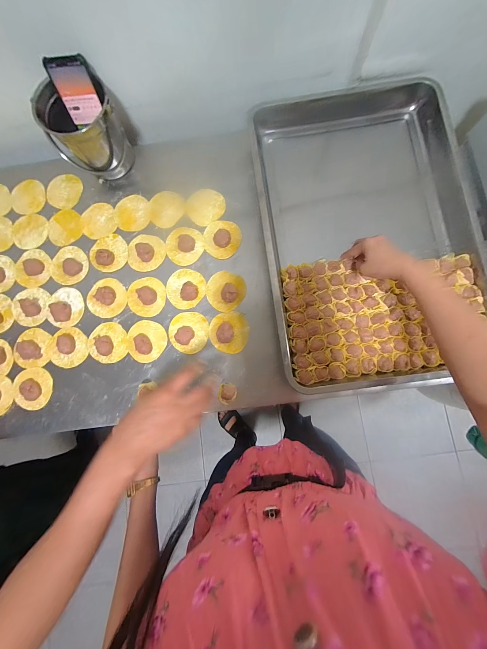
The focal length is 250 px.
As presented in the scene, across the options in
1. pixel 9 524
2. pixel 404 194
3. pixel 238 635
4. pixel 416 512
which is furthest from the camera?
pixel 416 512

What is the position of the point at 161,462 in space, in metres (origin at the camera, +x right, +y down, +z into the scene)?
(-0.378, 0.633, 1.155)

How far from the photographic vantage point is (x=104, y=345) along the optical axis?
0.499 metres

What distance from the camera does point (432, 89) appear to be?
1.607 ft

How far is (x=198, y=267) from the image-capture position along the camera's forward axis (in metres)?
0.523

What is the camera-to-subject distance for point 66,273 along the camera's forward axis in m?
0.529

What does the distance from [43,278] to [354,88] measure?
0.761 metres

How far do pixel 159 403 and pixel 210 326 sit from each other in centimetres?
20.5

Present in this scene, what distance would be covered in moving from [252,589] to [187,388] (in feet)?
0.734

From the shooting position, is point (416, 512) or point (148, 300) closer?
point (148, 300)

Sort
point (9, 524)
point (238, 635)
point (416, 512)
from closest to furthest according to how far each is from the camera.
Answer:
point (238, 635) < point (9, 524) < point (416, 512)

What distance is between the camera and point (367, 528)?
0.187 meters

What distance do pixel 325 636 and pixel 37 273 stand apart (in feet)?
2.255

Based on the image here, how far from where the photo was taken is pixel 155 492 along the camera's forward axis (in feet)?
1.333

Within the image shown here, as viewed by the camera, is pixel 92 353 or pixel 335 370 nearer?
pixel 335 370

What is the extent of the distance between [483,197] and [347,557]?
0.737 m

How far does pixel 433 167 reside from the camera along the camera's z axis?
1.654 ft

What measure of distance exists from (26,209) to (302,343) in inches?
26.17

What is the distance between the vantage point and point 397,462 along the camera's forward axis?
1.176m

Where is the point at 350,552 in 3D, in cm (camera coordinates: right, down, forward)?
(7.5, 16.0, 17.7)

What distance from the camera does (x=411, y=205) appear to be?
56.1cm

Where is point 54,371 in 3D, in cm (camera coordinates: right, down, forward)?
(-38.3, 9.5, 51.0)

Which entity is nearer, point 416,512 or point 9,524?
point 9,524
